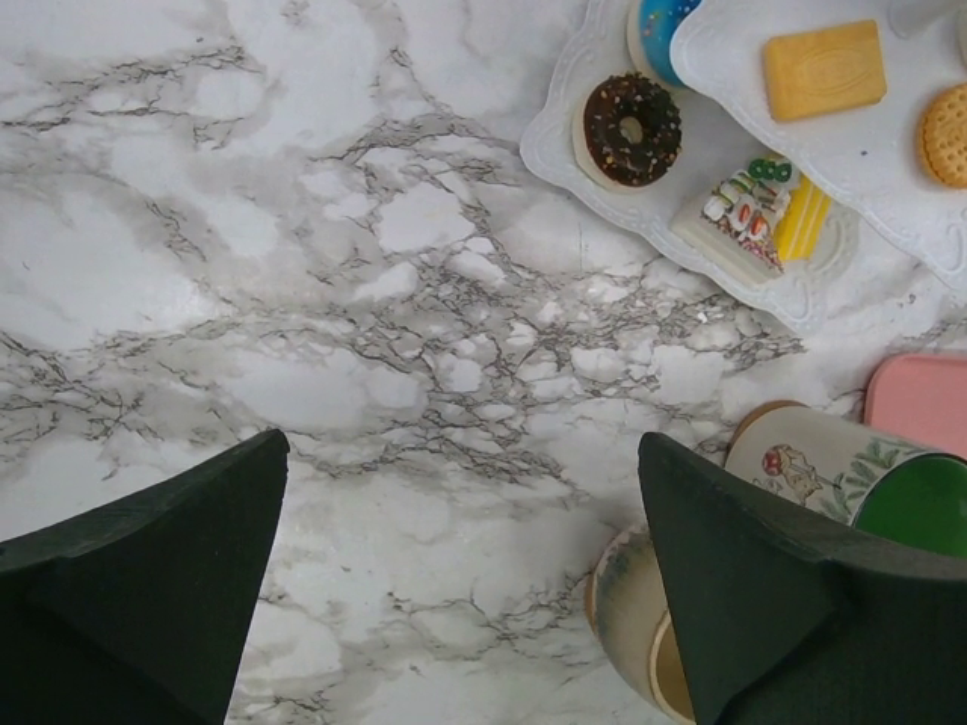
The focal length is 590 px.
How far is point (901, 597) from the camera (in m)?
0.055
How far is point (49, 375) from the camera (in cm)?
31.7
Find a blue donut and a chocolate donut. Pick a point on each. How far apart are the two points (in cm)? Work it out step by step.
Blue donut: pixel (656, 37), depth ≈ 34.7 cm
Chocolate donut: pixel (629, 120), depth ≈ 35.8 cm
Difference across the image ≈ 4.7 cm
Depth difference = 35.8 − 34.7 = 1.1 cm
Distance = √(difference across the image² + depth difference²) = √(4.7² + 1.1²) = 4.8 cm
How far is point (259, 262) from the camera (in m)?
0.338
